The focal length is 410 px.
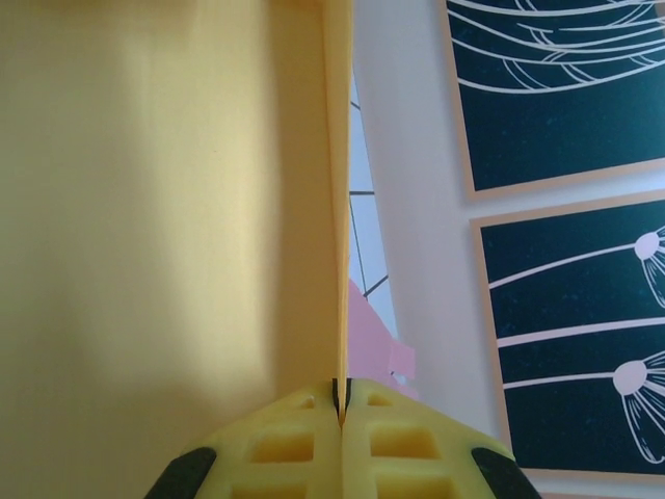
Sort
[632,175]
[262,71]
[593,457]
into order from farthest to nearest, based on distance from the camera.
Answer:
[593,457], [632,175], [262,71]

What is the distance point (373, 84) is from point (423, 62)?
0.064 metres

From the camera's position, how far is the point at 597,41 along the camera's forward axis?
42.9 cm

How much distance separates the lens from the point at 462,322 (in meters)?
0.511

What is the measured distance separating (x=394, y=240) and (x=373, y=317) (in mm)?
157

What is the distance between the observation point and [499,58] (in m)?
0.461

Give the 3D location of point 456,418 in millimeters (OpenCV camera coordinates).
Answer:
(161, 213, 529)

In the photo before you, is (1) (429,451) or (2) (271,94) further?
(2) (271,94)

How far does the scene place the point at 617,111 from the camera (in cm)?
43.0

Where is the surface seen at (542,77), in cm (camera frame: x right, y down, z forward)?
(23.3, -19.5, 44.9)

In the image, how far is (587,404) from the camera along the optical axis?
476mm

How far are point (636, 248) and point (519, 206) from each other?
0.128 meters

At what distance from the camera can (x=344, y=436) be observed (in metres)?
0.066

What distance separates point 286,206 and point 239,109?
3.2 centimetres

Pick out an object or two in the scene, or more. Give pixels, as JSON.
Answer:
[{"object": "box", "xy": [156, 208]}]

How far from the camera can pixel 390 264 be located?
53.1 centimetres

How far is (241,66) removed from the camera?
0.122 meters

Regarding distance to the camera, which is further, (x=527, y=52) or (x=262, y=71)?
(x=527, y=52)
